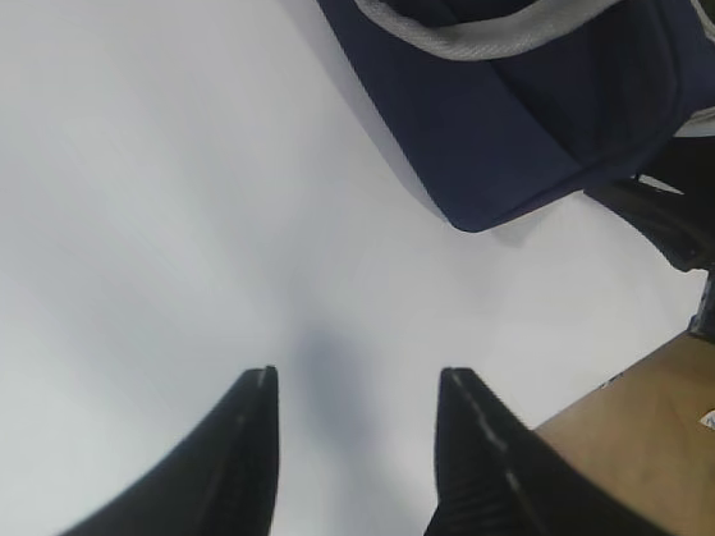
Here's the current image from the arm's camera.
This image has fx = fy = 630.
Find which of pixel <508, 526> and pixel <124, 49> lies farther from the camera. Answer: pixel <124, 49>
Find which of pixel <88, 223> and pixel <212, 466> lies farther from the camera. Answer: pixel <88, 223>
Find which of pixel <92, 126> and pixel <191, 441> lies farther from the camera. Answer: pixel <92, 126>
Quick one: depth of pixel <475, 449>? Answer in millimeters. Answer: approx. 93 mm
